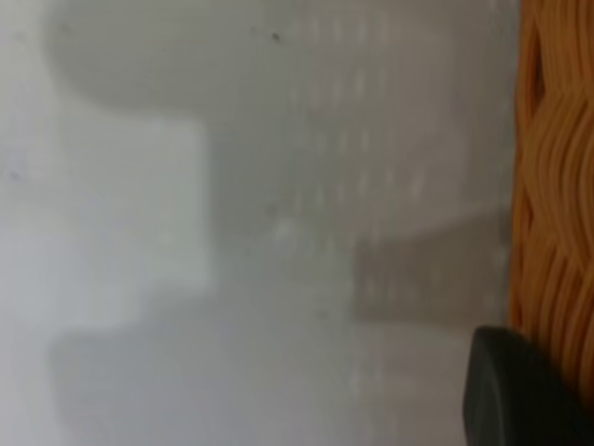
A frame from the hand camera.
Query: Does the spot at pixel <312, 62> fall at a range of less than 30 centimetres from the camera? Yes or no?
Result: yes
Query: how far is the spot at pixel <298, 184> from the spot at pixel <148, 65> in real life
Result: about 4.5 centimetres
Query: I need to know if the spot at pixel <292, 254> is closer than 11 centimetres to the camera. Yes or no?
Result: no
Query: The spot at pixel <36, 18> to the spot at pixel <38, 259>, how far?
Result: about 5.6 centimetres
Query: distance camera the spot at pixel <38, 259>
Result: about 16.1 centimetres
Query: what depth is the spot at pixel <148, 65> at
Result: about 15.6 centimetres
